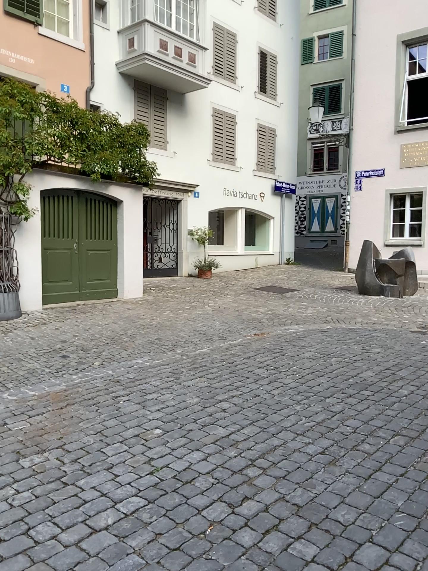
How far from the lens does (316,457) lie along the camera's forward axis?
3008mm

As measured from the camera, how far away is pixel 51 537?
2.22m

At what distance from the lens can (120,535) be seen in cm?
223

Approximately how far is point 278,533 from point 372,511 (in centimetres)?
54

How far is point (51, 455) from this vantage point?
3023 mm

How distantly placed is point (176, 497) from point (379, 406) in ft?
6.78

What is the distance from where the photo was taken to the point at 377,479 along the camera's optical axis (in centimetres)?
274

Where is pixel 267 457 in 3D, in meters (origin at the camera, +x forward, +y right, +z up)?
(3.01, 0.33, -1.10)

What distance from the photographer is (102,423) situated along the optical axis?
11.5ft

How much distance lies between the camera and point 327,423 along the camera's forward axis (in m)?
3.54

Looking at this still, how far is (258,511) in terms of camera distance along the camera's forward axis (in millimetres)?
2420

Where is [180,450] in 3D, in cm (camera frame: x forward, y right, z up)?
(309, -22, -109)

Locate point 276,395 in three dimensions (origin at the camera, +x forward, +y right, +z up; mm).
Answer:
(4172, 541, -976)

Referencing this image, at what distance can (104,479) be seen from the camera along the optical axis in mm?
2723

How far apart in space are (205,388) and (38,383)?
1.57m
